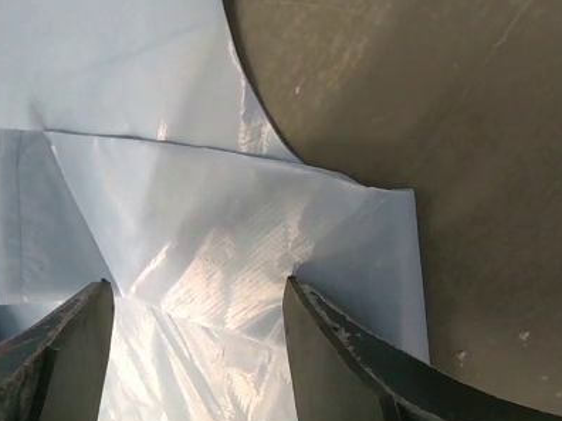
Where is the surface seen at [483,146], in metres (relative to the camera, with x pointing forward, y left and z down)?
(0.118, -0.040, -0.013)

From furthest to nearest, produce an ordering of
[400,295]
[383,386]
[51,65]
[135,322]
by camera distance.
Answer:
[135,322]
[51,65]
[400,295]
[383,386]

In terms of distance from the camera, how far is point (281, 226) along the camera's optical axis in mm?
146

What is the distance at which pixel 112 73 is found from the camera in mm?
152

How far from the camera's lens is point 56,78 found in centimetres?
16.2

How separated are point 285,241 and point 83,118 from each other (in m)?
0.073

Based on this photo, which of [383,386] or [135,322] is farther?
[135,322]

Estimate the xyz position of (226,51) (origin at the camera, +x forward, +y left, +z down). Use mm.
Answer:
(133, 13, -38)

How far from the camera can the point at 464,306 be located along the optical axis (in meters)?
0.133

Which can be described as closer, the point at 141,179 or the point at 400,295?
the point at 400,295

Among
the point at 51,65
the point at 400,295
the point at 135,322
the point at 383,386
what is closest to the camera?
the point at 383,386

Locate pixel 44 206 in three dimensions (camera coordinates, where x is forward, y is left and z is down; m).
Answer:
(0.171, 0.076, -0.001)

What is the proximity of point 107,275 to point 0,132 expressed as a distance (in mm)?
58

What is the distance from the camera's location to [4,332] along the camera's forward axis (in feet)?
0.760

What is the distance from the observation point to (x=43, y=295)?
0.554ft

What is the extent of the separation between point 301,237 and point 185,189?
0.119ft

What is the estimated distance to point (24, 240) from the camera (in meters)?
0.166

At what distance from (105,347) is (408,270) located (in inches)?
3.00

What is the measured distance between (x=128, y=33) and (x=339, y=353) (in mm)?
100

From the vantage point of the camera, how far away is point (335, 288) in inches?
5.75

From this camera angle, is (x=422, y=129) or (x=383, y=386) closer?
(x=383, y=386)

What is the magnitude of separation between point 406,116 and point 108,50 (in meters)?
0.082

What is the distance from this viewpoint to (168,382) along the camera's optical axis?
19.3cm
